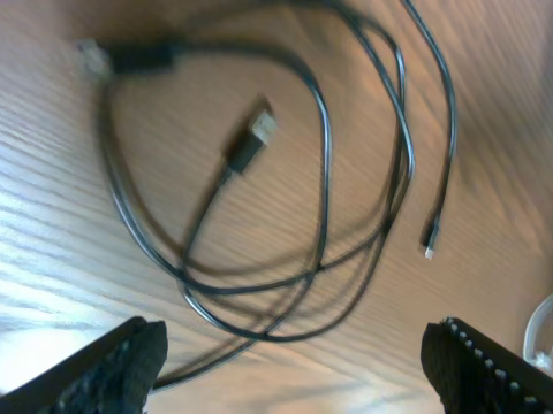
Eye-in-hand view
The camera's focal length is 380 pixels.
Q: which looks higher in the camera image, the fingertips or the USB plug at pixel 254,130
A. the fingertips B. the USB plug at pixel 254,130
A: B
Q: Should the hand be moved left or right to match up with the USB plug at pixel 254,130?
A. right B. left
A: B
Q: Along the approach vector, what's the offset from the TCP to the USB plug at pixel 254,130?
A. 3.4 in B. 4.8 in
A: B
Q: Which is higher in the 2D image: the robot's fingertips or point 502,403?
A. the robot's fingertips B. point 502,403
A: A
